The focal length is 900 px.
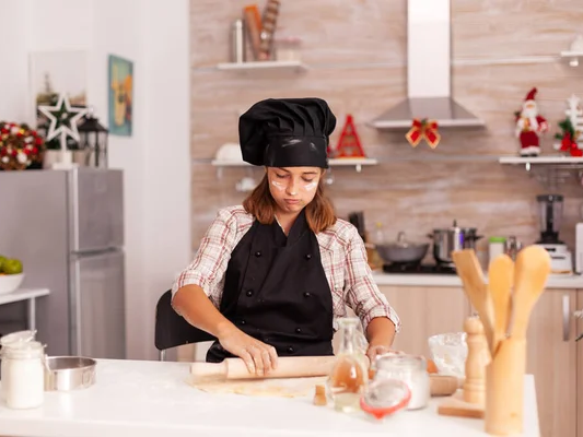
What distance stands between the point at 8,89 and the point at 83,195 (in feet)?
2.47

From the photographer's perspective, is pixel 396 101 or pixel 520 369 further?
pixel 396 101

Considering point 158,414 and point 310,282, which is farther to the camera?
point 310,282

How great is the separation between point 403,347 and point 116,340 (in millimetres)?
1464

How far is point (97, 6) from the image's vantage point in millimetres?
4932

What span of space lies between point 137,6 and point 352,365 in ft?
12.9

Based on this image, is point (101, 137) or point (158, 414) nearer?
point (158, 414)

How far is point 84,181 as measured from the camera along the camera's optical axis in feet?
14.0

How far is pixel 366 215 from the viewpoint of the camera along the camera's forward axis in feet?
16.7

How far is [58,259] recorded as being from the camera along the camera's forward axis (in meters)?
4.23

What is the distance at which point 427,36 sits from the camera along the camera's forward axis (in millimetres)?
4827

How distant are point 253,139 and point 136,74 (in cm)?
290

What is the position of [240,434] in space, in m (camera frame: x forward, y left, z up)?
(1.73, 0.10, -0.42)

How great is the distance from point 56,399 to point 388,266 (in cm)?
288

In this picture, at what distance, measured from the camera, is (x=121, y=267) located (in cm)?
463

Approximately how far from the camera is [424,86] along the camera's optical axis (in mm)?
4866

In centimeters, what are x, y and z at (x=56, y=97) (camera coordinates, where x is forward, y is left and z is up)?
(463, 120, 62)

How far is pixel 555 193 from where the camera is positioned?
4.84m

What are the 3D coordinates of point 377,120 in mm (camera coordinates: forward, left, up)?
(4737, -455, 516)

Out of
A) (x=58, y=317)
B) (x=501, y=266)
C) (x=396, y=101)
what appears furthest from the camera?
(x=396, y=101)

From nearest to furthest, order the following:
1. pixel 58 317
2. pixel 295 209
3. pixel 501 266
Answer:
pixel 501 266 → pixel 295 209 → pixel 58 317

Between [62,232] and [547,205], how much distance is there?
2470 mm

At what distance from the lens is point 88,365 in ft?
6.99
